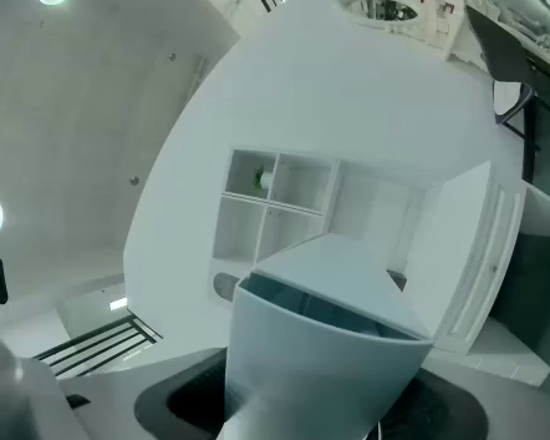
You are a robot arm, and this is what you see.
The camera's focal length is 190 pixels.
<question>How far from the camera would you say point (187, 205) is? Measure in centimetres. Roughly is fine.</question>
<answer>141</answer>
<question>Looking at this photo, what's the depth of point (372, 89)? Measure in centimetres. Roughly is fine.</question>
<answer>70</answer>
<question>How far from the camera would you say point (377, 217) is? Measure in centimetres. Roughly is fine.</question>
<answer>86</answer>
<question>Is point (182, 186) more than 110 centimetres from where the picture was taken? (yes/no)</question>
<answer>yes</answer>
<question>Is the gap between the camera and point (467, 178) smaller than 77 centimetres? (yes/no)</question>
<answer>yes</answer>
